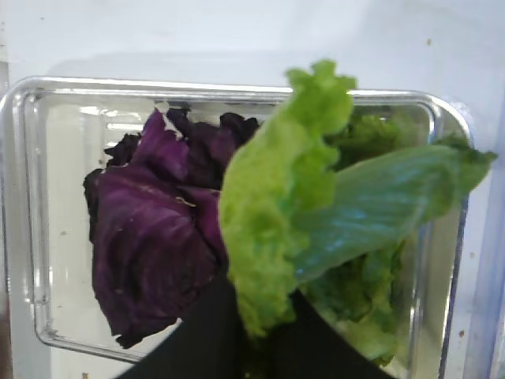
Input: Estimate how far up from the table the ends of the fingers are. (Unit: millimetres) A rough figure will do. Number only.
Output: 99
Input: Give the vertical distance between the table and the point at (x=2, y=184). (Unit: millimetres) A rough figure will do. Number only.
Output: 21
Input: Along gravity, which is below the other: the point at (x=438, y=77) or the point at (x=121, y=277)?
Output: point at (x=438, y=77)
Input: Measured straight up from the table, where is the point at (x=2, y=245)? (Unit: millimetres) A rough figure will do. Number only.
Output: 23
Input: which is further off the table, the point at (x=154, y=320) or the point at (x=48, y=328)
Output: point at (x=154, y=320)
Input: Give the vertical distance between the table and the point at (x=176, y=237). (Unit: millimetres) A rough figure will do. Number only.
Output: 41
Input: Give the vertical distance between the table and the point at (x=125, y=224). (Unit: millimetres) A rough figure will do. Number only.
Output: 47
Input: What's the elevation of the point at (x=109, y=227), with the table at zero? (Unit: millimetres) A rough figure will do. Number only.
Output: 48
